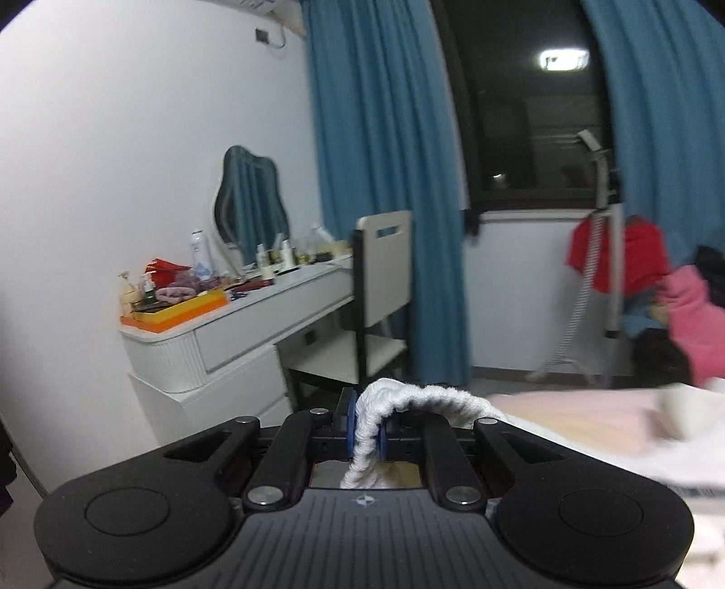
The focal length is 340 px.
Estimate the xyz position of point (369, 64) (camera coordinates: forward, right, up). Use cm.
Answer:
(162.9, -1.6, 147.9)

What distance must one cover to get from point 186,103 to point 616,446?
170.6 centimetres

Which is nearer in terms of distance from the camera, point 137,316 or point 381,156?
point 137,316

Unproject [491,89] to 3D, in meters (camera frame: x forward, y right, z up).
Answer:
(1.541, 0.683, 1.268)

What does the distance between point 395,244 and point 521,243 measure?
2.716 feet

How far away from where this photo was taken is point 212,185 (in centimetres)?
127.0

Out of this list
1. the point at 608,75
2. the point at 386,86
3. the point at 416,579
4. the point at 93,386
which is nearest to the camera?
the point at 416,579

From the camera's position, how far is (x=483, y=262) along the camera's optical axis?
183.7cm

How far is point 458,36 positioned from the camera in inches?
59.59

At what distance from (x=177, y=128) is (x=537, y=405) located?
4.906ft

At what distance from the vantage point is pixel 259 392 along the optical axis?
1.004m

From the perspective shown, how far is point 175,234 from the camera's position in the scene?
1121mm

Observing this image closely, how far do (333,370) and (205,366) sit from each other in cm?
59.2

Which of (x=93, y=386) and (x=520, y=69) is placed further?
(x=520, y=69)

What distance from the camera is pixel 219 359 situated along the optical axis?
876 mm

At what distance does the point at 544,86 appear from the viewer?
137.0cm

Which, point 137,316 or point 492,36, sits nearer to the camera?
point 137,316

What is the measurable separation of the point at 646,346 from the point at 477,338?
1.064m

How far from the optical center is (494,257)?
179.1 cm

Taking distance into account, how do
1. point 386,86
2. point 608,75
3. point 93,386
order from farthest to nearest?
1. point 386,86
2. point 608,75
3. point 93,386

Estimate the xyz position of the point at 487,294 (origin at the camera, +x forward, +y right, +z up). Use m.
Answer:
(1.871, 0.661, 0.095)

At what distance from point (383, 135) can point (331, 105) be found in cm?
41.1

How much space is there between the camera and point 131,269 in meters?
0.955
